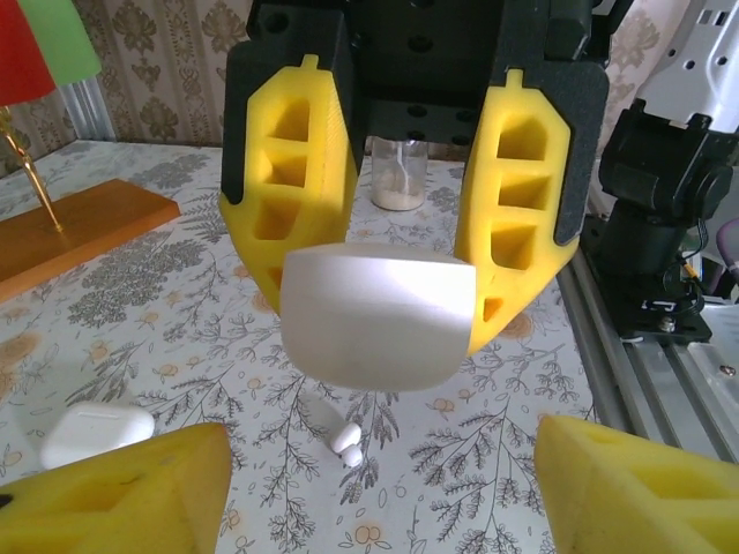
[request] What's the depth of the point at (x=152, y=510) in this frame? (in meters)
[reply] 0.064 m
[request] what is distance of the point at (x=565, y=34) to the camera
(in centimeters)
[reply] 9.6 cm
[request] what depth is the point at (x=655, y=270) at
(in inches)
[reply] 15.7 in
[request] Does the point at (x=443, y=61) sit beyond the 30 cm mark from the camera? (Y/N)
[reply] N
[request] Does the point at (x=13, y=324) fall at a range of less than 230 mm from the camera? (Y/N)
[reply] N
